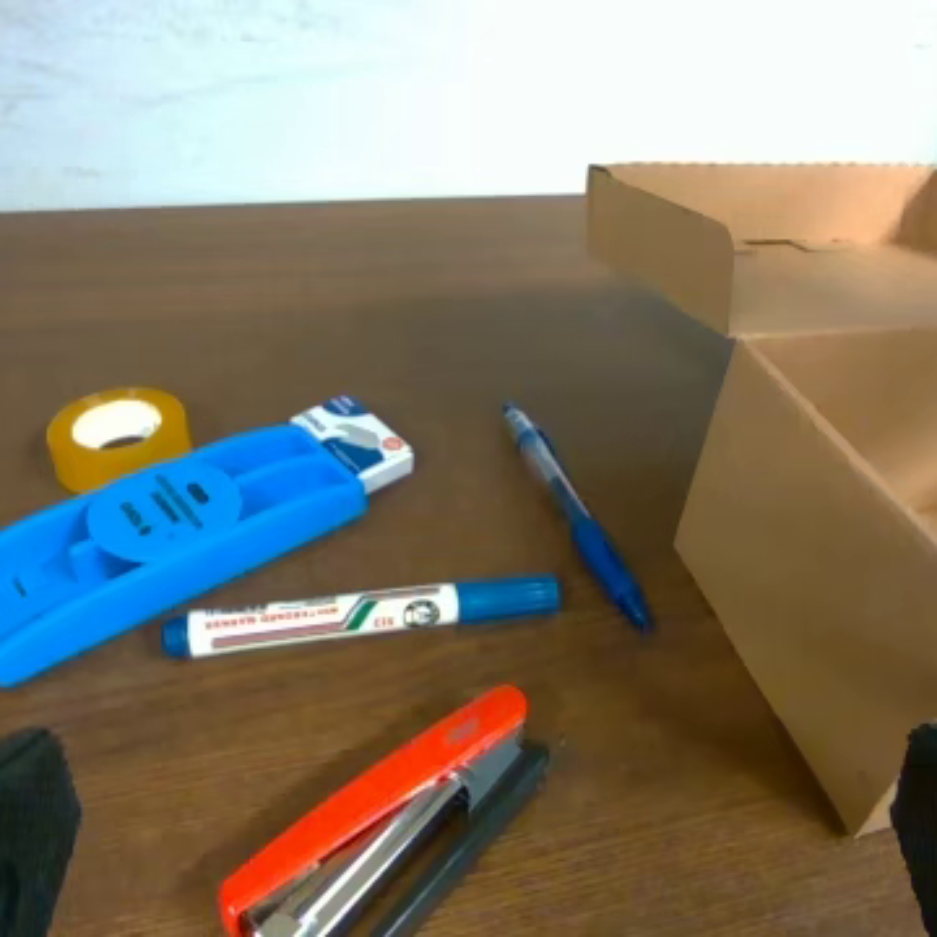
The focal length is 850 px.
To help someone find the blue plastic moulding, should I tell them to look left of the blue cap located at column 514, row 597 in the image? Answer: yes
Which side of the blue plastic moulding is the inner side, facing the blue cap located at column 514, row 597, in the image, left or right? Answer: right
